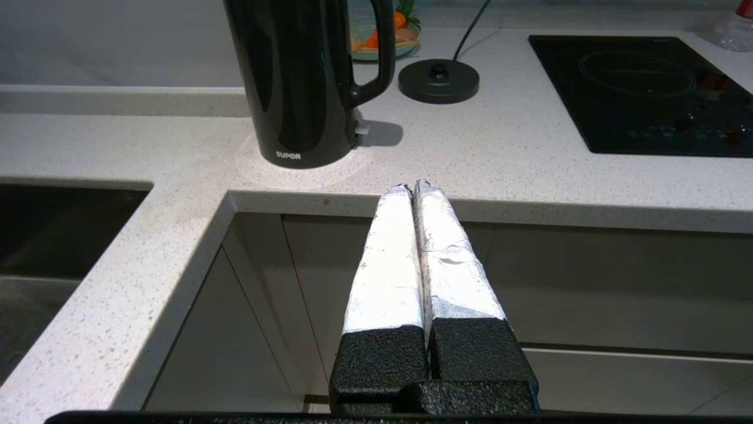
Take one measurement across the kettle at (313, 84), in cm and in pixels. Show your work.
True size ≈ 17.1 cm
Edge pixels: (244, 84), (389, 84)
Size in the image = 389 - 244 = 145 px
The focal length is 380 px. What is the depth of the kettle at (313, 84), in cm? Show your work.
Depth = focal length × true size / size in the image = 380 × 17.1 / 145 = 44.8 cm
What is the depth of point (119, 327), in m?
0.35
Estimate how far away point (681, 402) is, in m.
0.89
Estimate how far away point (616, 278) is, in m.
0.59
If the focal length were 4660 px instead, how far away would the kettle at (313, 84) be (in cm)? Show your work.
Depth = focal length × true size / size in the image = 4660 × 17.1 / 145 = 549.6 cm
